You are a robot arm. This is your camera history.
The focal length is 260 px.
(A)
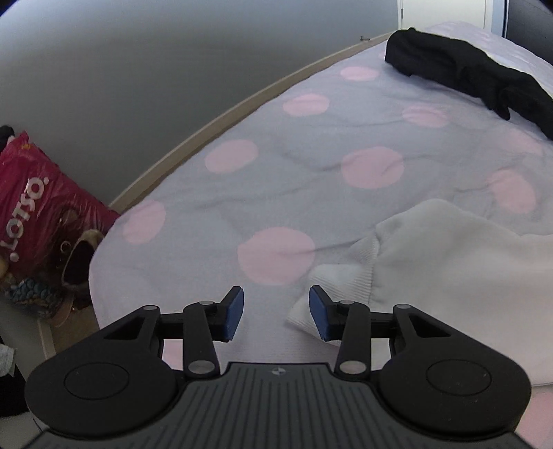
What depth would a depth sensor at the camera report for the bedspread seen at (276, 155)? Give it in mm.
303
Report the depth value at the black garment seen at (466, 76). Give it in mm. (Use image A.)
267
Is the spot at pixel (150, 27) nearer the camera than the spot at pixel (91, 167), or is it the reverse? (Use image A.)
spot at pixel (150, 27)
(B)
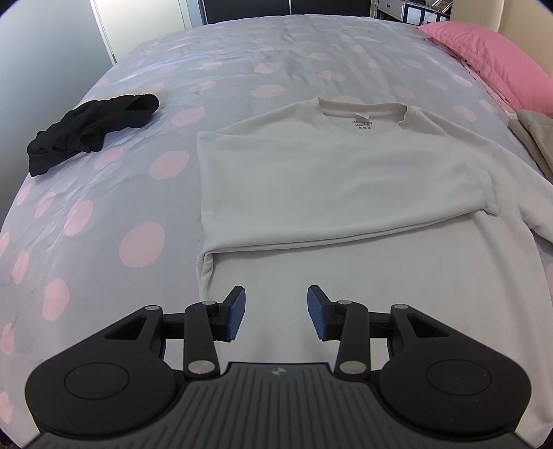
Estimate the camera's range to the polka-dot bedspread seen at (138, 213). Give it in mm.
332
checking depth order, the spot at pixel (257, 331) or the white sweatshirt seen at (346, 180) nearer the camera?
spot at pixel (257, 331)
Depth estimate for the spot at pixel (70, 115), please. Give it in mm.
420
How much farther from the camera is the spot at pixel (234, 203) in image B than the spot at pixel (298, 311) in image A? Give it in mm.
130
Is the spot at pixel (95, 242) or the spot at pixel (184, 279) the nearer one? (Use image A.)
spot at pixel (184, 279)
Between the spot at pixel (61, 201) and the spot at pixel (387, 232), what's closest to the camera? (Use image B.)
spot at pixel (387, 232)
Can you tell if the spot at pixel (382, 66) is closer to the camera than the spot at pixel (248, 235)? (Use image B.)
nope
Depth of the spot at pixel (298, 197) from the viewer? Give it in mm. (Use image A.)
262
